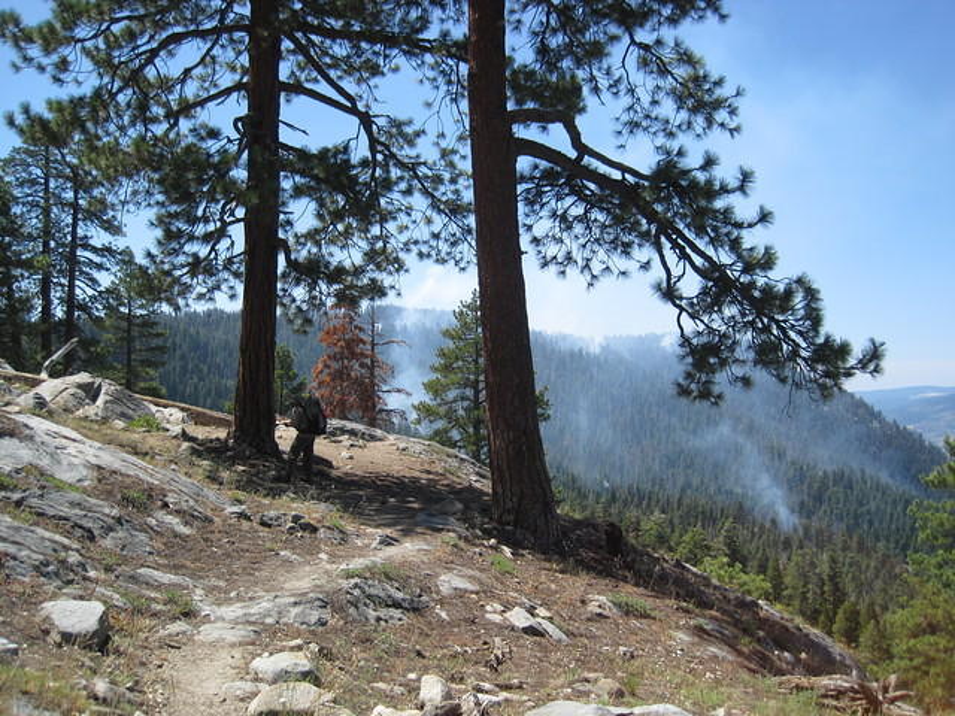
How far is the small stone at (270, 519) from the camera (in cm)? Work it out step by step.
Endpoints: (258, 517), (285, 521)
True size ≈ 28.2 cm
Size in the image = √((285 - 258)² + (521 - 517)²) = 27 px
Focal length ≈ 630 px
Depth = focal length × true size / size in the image = 630 × 28.2 / 27 = 658.0 cm
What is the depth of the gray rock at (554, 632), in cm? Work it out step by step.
Endpoints: (535, 619), (567, 643)
True size ≈ 30.0 cm
Size in the image = √((567 - 535)² + (643 - 619)²) = 40 px
Depth = focal length × true size / size in the image = 630 × 30.0 / 40 = 472.5 cm
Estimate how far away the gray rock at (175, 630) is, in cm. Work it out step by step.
Endpoints: (159, 630), (194, 630)
True size ≈ 19.2 cm
Size in the image = 194 - 159 = 35 px
Depth = focal length × true size / size in the image = 630 × 19.2 / 35 = 345.6 cm
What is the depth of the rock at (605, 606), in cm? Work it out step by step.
Endpoints: (585, 608), (621, 613)
True size ≈ 33.2 cm
Size in the image = √((621 - 585)² + (613 - 608)²) = 36 px
Depth = focal length × true size / size in the image = 630 × 33.2 / 36 = 581.0 cm
